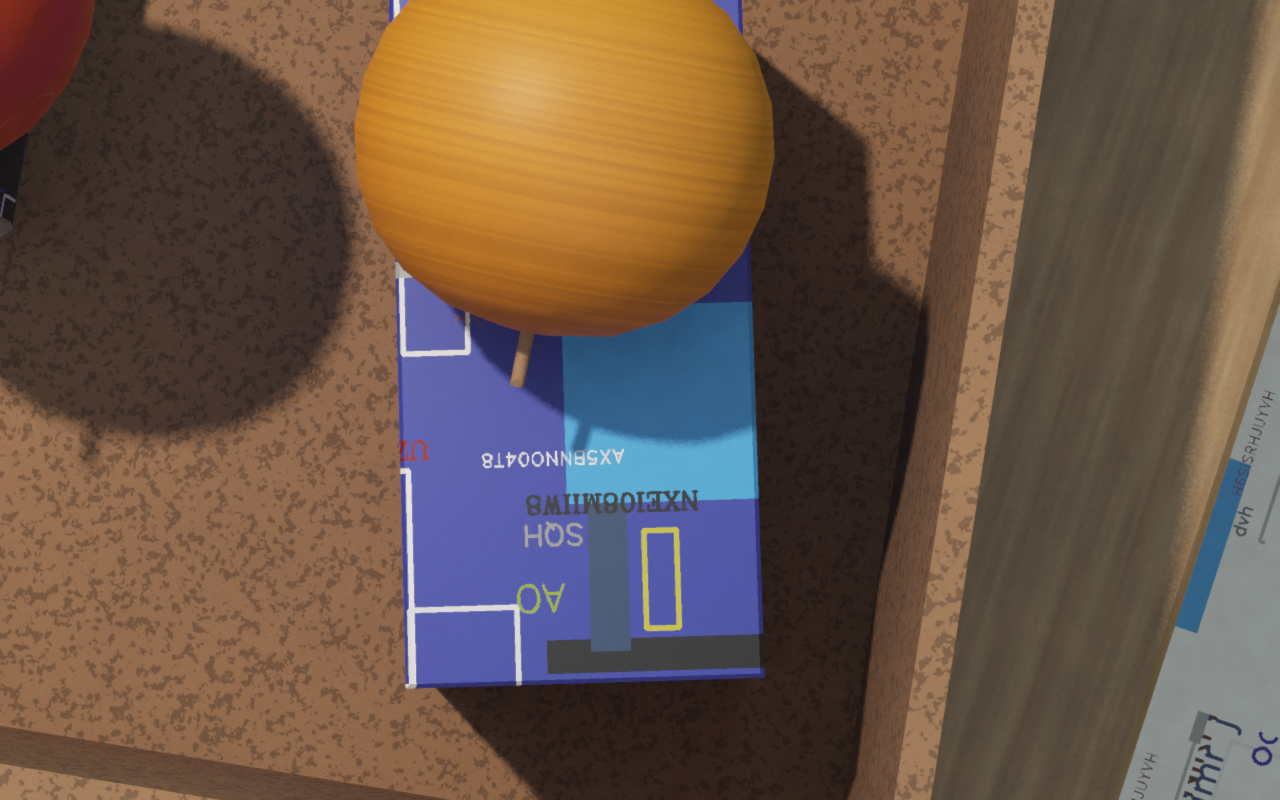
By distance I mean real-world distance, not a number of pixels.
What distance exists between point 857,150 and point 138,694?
187 mm

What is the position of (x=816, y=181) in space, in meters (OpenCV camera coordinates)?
(0.037, -0.046, 0.670)

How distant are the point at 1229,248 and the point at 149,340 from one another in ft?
0.744

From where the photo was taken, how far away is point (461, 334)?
1.930 feet

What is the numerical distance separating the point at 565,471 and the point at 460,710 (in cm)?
9.4

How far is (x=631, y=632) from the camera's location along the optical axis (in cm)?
58.4

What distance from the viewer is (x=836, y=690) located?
0.662 meters

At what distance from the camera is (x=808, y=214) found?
670 millimetres

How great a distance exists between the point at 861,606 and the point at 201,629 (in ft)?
0.448

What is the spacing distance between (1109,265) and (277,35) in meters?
0.181

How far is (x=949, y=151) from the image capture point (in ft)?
2.162

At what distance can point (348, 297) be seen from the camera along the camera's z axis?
2.191ft

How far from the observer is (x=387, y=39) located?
0.542 m

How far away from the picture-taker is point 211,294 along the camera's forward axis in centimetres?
66.8

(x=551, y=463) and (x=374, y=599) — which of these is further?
(x=374, y=599)

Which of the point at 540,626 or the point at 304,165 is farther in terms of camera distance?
the point at 304,165

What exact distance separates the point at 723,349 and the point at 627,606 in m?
0.050

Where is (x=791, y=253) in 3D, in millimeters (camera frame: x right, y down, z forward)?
(32, -31, 669)

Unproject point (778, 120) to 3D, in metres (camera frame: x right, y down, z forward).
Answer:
(0.029, -0.059, 0.671)

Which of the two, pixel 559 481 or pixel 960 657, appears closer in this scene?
pixel 559 481

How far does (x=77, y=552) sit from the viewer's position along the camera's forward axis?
66.4 cm
